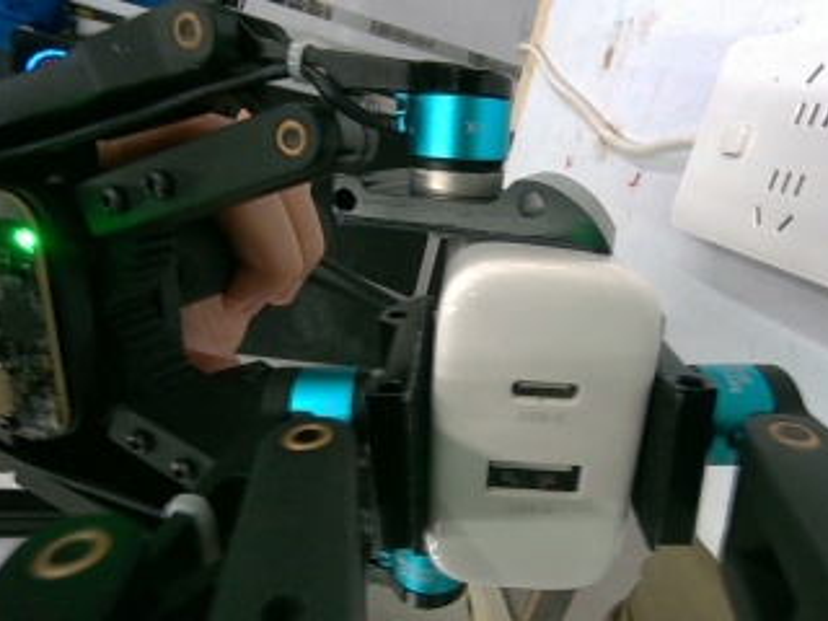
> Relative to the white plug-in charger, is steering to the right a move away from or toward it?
toward
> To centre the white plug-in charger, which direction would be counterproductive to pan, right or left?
left
